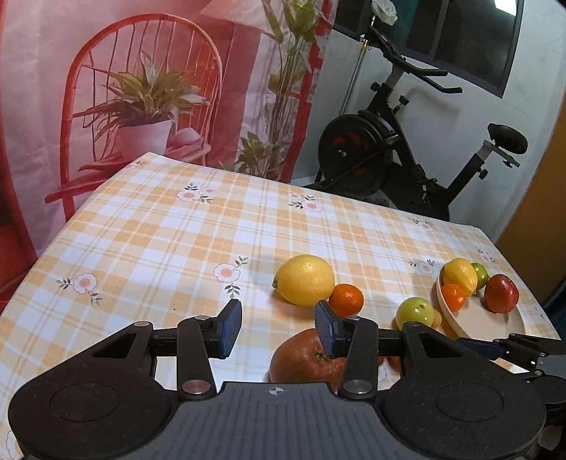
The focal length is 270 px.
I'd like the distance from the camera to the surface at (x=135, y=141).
52.1cm
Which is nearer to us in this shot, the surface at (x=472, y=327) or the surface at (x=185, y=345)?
the surface at (x=185, y=345)
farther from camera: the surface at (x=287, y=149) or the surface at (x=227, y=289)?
the surface at (x=287, y=149)
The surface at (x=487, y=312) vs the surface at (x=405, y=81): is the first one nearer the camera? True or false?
true
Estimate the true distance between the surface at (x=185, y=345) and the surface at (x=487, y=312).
46.2cm
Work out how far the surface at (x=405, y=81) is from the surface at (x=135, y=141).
151.3cm
